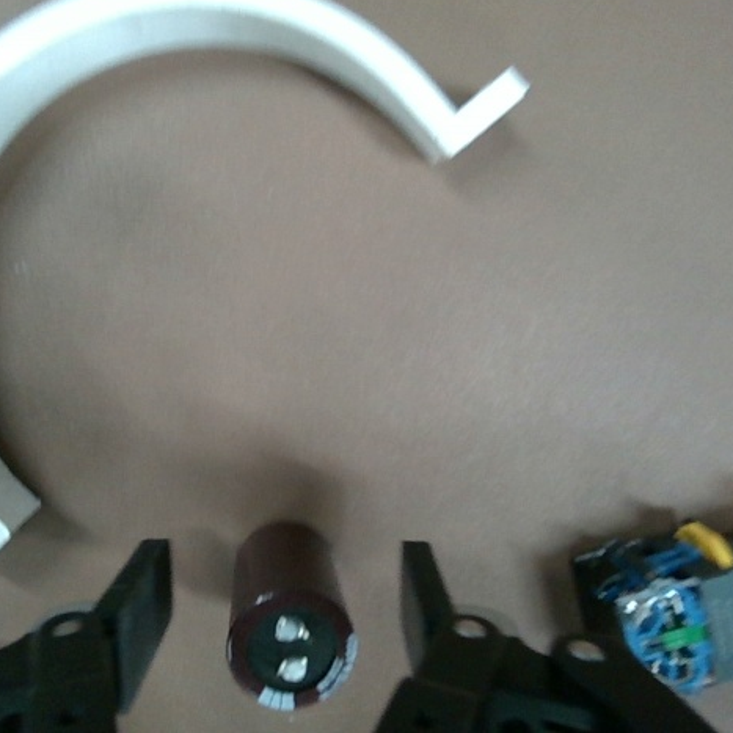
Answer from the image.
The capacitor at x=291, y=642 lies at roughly 14 cm from the camera.
